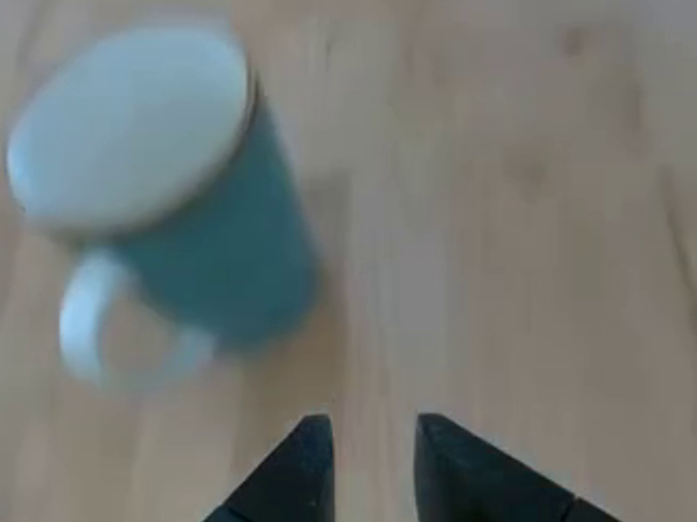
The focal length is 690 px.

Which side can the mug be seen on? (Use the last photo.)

left

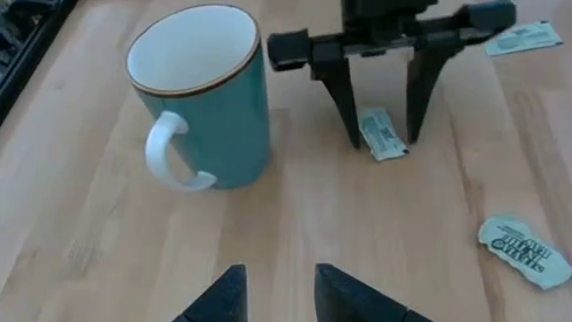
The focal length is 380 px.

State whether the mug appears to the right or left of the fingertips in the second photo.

left

